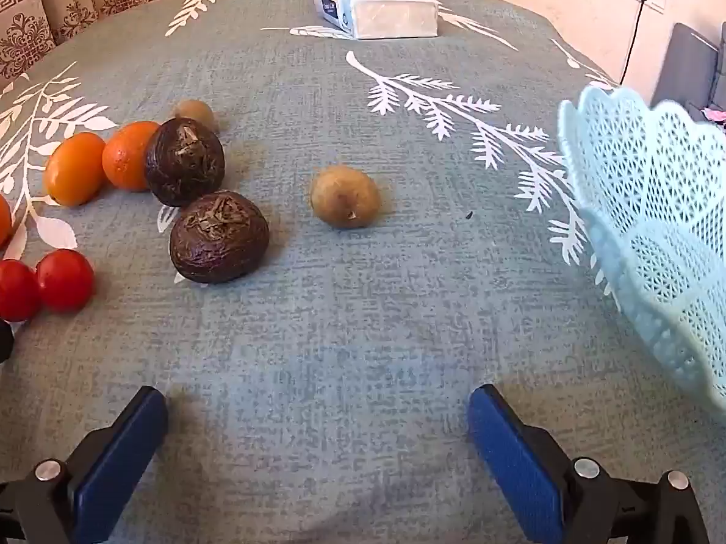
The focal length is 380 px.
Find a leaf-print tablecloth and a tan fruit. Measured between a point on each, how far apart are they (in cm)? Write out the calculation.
Leaf-print tablecloth: at (318, 326), depth ≈ 12.6 cm
Tan fruit: at (346, 195), depth ≈ 14.1 cm
Offset in the image plane ≈ 5.0 cm
Depth offset = 14.1 - 12.6 = 1.5 cm
Distance = √(offset in the image plane² + depth offset²) = √(5.0² + 1.5²) = 5.2 cm
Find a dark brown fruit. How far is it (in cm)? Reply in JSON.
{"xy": [219, 236], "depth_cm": 13.1}
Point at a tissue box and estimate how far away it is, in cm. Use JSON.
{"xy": [376, 6], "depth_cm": 26.6}
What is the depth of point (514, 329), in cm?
12.2
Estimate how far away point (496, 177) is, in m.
0.171
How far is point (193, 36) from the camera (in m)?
0.330
